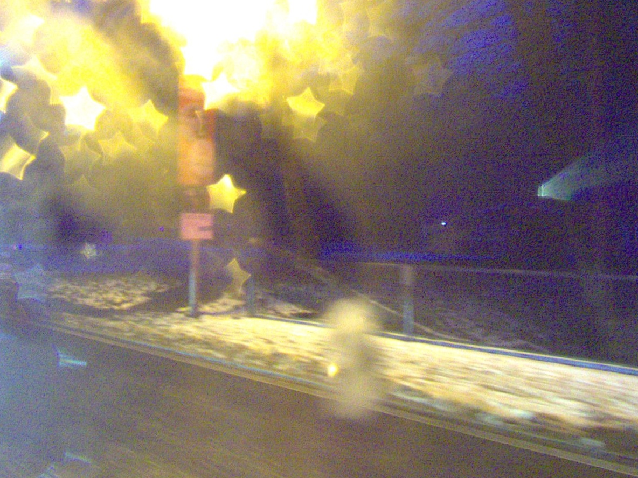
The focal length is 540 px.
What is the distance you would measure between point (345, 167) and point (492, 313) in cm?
3543

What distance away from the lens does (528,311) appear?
1171 centimetres

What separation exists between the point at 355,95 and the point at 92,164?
135ft

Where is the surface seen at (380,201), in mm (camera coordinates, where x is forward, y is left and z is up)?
(50051, -5501, 3392)

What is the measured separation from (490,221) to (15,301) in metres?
33.1

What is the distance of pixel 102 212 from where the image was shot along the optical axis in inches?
1709

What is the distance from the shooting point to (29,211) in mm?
43464

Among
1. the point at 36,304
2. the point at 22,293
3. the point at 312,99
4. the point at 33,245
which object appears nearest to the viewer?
the point at 36,304

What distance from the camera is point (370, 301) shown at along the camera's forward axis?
34.0 feet

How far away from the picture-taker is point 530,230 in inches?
1456

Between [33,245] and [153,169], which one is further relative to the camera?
[153,169]

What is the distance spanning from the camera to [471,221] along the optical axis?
39.2 metres

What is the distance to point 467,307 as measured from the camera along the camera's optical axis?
41.4 feet

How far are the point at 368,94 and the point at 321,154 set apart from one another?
2.41m

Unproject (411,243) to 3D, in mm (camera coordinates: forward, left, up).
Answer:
(51288, -8525, -304)

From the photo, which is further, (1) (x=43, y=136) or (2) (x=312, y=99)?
(1) (x=43, y=136)

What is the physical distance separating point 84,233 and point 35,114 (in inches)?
1231

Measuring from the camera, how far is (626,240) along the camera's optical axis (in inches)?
472

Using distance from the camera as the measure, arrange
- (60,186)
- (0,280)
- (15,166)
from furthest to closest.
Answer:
(15,166), (60,186), (0,280)

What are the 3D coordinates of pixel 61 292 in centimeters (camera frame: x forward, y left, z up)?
(1122, 559, -113)

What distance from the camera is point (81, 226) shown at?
138 ft

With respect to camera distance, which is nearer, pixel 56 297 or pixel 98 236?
pixel 56 297

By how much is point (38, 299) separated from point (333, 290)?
20.3ft
